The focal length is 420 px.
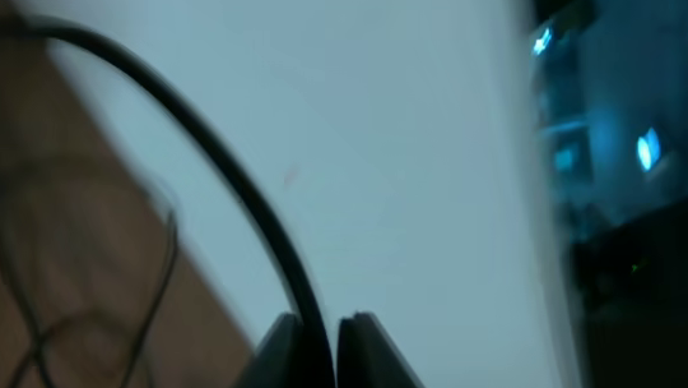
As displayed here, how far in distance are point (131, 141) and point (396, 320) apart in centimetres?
34.3

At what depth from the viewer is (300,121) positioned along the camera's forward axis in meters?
0.379

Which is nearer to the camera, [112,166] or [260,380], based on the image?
[260,380]

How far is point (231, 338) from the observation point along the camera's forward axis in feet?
1.689

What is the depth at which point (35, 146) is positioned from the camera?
335 millimetres

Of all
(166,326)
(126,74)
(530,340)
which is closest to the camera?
(126,74)

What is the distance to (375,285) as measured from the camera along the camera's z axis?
44.8 centimetres

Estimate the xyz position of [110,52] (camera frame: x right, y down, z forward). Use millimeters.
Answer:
(-219, -132, 375)

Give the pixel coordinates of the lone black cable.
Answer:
(221,169)

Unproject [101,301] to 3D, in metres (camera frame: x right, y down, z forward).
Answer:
(-0.221, 0.098, 0.366)

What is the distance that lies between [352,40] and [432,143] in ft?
0.371

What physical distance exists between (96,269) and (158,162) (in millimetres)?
120

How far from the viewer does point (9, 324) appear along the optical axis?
0.297 metres

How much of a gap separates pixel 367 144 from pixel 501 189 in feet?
0.419

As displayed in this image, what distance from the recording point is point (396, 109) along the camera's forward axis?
36.2 centimetres

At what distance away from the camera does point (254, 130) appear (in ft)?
1.275

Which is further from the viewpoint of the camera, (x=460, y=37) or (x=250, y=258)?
(x=250, y=258)

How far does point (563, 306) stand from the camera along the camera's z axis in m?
0.437
